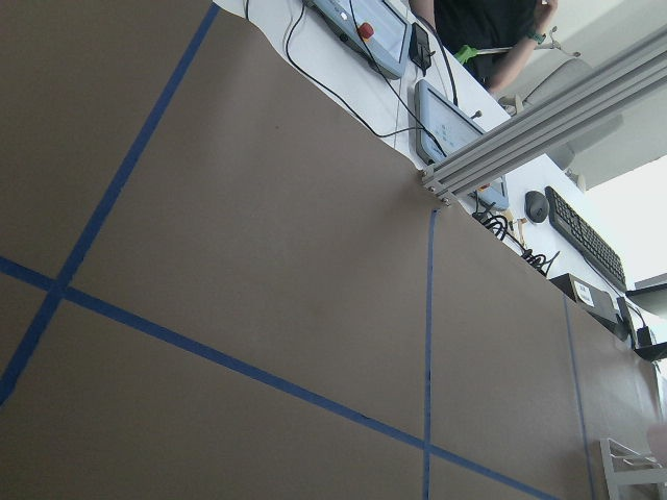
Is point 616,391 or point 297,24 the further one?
point 616,391

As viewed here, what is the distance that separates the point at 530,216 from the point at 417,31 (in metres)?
0.54

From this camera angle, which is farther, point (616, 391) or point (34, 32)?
point (616, 391)

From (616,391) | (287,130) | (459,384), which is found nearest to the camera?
(287,130)

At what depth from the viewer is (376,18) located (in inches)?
40.15

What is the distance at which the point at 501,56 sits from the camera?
175.7 centimetres

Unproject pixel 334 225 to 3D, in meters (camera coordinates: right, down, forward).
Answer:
(0.000, -0.032, 0.566)

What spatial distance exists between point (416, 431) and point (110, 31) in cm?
50.9

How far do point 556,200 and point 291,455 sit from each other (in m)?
1.22

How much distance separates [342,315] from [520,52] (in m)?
1.58

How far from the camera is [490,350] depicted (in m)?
0.69

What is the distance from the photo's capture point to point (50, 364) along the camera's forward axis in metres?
0.32

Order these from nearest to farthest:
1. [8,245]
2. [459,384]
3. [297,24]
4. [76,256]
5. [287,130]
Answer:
1. [8,245]
2. [76,256]
3. [287,130]
4. [459,384]
5. [297,24]

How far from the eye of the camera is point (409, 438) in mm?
519

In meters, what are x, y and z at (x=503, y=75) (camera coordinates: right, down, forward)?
(0.625, -0.654, 1.783)

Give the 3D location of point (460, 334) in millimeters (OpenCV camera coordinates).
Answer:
(171, 111, 657)

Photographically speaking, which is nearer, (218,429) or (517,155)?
(218,429)

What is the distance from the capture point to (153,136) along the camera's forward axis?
17.50 inches

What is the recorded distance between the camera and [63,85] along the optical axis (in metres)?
0.40

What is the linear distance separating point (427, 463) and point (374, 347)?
0.446ft

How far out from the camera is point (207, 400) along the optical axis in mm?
386

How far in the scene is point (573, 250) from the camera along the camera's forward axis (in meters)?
1.38

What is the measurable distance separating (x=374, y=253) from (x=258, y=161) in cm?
18.0
